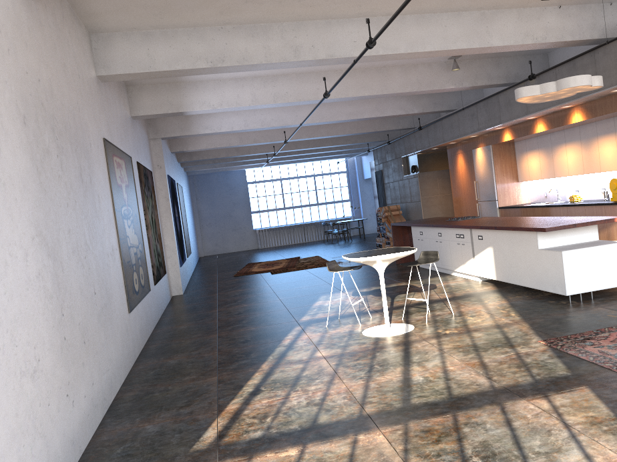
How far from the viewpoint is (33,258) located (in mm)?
3937

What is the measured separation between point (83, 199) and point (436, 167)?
12.6 m

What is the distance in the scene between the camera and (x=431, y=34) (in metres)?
7.92

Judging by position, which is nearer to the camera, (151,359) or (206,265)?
(151,359)

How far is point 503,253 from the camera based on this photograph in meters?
8.56

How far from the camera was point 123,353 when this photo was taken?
654cm

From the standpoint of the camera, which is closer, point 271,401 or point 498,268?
point 271,401

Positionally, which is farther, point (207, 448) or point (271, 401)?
point (271, 401)

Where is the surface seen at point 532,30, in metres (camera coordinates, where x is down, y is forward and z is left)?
(-2.82, 8.14, -3.14)

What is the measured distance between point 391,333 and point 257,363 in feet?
5.23

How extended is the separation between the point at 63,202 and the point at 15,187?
1131 mm

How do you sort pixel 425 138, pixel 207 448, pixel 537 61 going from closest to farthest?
pixel 207 448 → pixel 537 61 → pixel 425 138

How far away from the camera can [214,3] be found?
6679 millimetres

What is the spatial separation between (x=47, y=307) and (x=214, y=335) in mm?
4246

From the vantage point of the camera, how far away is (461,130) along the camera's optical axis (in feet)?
43.4

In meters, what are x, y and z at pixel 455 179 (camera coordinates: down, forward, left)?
(-1.35, 15.12, -3.81)

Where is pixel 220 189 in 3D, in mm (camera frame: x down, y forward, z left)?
(-1812, 26217, 3863)

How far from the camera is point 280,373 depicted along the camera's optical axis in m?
5.80

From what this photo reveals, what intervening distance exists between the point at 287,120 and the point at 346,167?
45.6ft

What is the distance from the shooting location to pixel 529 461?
326 centimetres

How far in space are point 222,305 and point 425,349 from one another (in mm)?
5599

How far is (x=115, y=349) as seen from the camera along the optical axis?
6.14 m

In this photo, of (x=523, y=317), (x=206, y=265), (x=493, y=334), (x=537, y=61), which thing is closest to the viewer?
(x=493, y=334)
